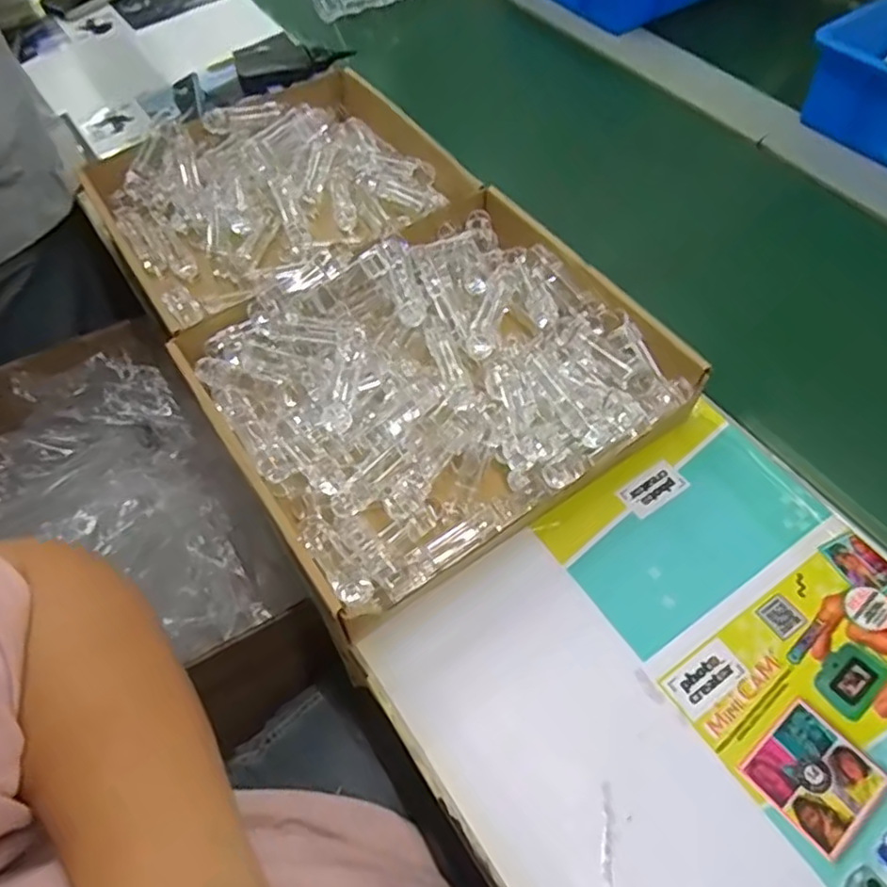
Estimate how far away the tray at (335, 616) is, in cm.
51.4
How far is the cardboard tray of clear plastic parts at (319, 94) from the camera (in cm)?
64.4
